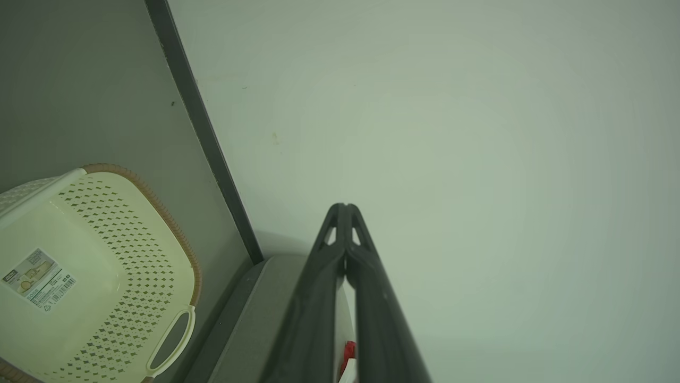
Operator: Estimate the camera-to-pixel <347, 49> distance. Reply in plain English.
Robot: 517 mm or so.
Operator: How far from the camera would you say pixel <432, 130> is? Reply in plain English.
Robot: Around 553 mm.
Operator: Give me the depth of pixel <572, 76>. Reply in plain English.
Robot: Close to 442 mm.
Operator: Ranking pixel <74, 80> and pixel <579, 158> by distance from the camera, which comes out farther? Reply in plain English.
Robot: Probably pixel <579, 158>.
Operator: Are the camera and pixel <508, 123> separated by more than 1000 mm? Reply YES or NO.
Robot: NO.
